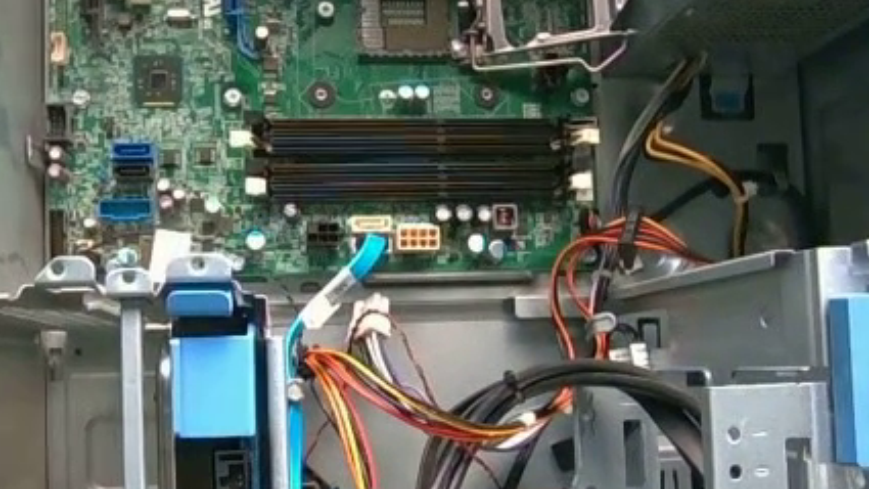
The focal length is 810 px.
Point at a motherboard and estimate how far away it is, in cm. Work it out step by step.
Pixel: (272, 89)
Edges: (48, 52), (581, 52)
Apparent span = 581 - 48 = 533 px
True span ≈ 24.2 cm
Depth = focal length · true span / apparent span = 810 · 24.2 / 533 = 36.8 cm
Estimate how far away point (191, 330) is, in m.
0.218
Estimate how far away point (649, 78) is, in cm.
39.4
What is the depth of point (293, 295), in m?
0.367
